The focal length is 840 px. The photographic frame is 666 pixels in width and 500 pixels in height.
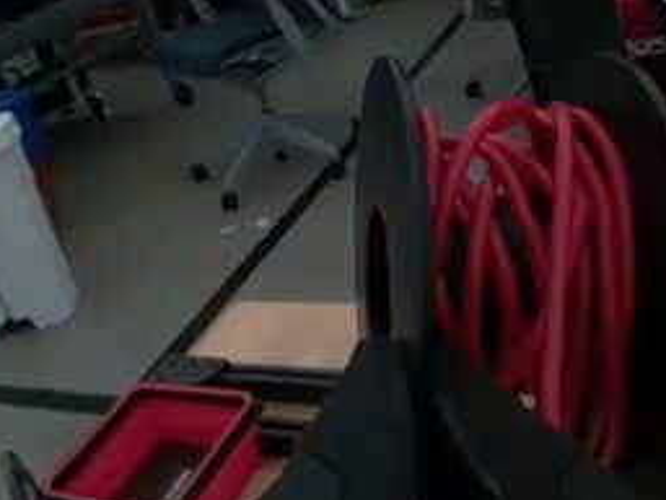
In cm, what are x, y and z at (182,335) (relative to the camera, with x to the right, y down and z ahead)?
(-42.5, 24.2, 239.0)

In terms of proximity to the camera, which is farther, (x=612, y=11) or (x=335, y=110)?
(x=335, y=110)

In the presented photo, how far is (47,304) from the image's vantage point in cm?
263.5

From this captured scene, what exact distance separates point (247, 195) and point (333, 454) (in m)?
3.056

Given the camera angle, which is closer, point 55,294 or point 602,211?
point 602,211

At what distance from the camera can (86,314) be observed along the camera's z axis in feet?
8.706

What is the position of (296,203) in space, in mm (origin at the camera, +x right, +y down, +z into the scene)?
(-126, -163, 2942)

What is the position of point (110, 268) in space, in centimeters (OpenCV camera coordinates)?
(-76.2, 6.2, 288.6)

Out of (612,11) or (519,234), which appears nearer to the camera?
(519,234)

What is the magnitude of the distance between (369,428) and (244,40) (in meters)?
2.881

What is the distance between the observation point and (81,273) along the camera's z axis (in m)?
2.908

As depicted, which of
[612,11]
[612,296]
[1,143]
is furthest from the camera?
[1,143]

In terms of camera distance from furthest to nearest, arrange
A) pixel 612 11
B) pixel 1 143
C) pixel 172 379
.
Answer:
pixel 1 143
pixel 172 379
pixel 612 11

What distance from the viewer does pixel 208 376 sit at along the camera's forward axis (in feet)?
2.208

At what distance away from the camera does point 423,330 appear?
104 mm

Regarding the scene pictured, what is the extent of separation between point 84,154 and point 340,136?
145.3 centimetres

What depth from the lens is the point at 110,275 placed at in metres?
2.846

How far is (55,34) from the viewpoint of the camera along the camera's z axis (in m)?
3.504

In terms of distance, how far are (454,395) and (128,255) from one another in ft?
9.618

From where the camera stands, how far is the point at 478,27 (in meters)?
3.958

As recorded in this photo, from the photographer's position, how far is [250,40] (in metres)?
2.851

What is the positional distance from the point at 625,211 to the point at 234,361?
595 millimetres

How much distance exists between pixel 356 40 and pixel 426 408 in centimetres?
437.3
